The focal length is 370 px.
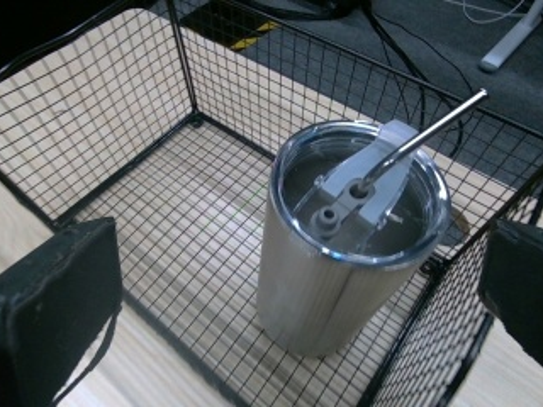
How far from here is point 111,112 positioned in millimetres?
450

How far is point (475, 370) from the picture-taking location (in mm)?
294

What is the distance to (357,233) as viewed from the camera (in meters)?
0.17

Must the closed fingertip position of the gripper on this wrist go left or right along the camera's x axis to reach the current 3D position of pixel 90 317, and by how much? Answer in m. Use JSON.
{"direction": "left", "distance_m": 0.042}

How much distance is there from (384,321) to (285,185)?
0.617 ft

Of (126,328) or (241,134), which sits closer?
(126,328)

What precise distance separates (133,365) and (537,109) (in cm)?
156.1

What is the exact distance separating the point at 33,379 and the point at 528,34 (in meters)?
2.01

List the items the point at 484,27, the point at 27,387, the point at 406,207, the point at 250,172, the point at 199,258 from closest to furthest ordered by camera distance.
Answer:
the point at 27,387
the point at 406,207
the point at 199,258
the point at 250,172
the point at 484,27

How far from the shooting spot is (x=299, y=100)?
1.508 feet

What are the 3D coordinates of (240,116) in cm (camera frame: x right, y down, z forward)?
(-3.8, -10.6, 44.6)

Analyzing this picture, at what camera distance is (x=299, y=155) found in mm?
191

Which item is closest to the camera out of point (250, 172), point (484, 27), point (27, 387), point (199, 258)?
point (27, 387)

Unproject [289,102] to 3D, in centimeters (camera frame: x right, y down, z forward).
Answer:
(2.2, -12.5, 45.8)

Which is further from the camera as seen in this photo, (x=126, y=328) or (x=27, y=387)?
(x=126, y=328)

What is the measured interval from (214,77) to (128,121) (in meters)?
0.13

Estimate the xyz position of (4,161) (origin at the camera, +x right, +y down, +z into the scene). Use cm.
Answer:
(-30.0, -4.7, 40.7)

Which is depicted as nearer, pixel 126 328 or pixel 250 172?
pixel 126 328

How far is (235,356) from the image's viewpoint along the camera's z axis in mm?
295

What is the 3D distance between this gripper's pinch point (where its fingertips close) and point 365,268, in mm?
62

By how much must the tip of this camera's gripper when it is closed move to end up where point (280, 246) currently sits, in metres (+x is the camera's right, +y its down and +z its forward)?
(-0.003, 0.015, 0.068)

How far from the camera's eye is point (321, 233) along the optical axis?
0.539 feet

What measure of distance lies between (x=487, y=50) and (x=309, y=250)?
1.73 m

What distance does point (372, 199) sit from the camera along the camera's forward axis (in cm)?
17.3

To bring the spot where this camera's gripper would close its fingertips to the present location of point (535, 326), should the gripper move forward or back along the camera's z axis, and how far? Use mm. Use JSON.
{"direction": "back", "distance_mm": 41}

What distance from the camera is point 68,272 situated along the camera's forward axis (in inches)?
2.53

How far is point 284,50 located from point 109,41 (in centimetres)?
103.7
